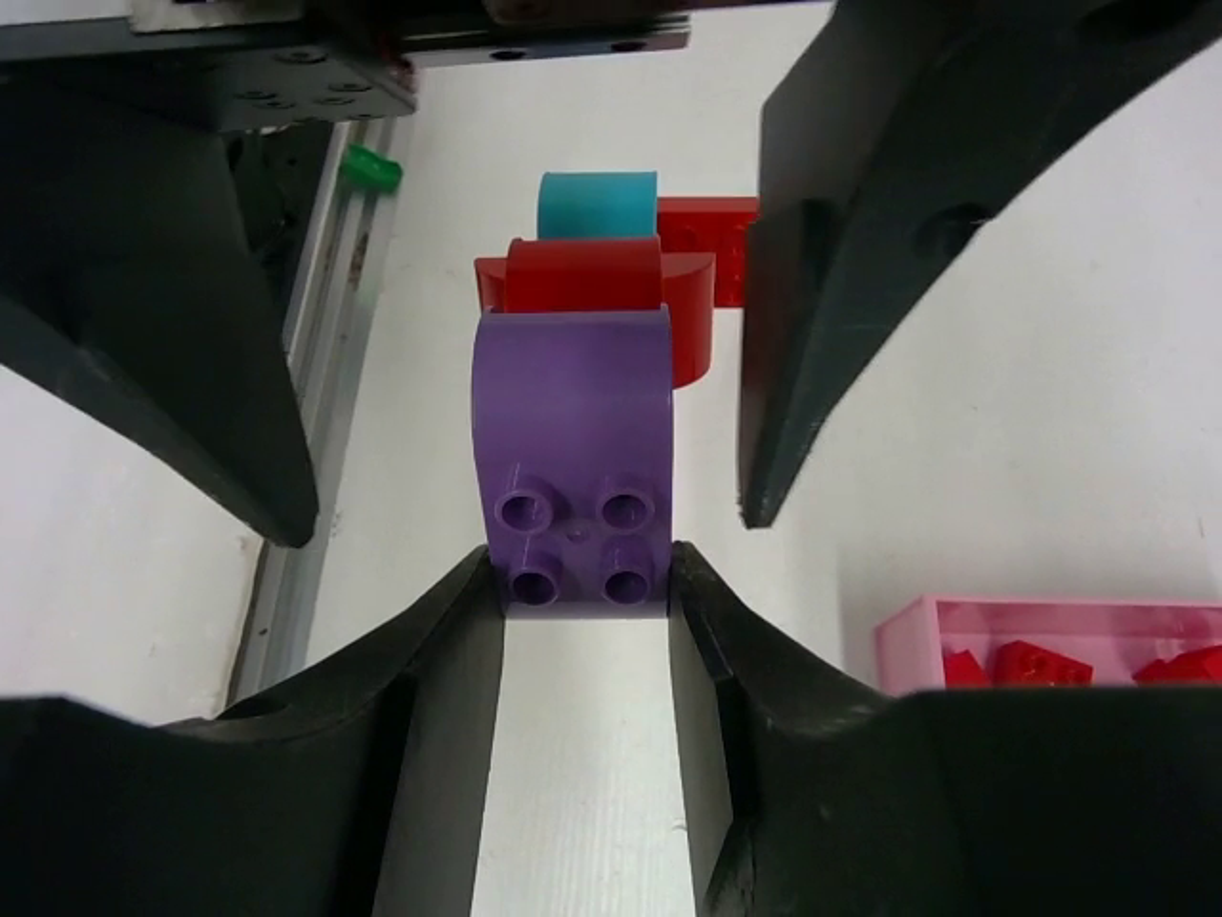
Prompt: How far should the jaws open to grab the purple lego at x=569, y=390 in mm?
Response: 31

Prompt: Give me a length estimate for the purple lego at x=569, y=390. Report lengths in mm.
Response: 51

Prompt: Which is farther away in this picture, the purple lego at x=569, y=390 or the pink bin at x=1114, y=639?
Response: pink bin

